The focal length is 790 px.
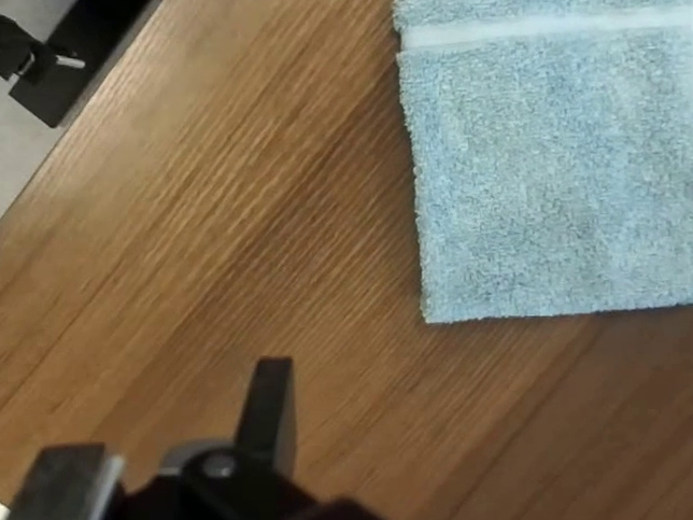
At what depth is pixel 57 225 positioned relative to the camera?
1.387 ft

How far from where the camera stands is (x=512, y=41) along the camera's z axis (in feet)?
1.308

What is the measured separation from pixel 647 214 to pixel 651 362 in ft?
0.292

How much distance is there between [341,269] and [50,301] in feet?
0.517

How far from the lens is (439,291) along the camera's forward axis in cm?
42.0

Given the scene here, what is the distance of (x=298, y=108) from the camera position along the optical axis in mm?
413

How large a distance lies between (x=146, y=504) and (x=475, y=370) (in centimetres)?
34.5

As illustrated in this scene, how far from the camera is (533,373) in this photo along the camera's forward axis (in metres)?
0.444

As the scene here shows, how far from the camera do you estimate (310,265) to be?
1.409ft

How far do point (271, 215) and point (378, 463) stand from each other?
0.156m

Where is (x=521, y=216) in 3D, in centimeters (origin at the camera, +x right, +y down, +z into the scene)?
(9.3, -2.3, 41.6)

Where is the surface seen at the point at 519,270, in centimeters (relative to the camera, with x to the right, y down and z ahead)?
(9.3, 0.6, 41.9)

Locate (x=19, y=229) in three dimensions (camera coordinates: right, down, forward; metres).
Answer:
(-0.171, -0.015, 0.423)

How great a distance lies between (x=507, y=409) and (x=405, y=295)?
9.1 centimetres

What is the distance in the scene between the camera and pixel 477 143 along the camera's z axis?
0.410 metres

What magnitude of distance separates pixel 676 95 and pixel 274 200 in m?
0.214

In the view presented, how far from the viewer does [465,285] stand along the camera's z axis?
42.0cm

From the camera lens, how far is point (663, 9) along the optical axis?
1.281 feet
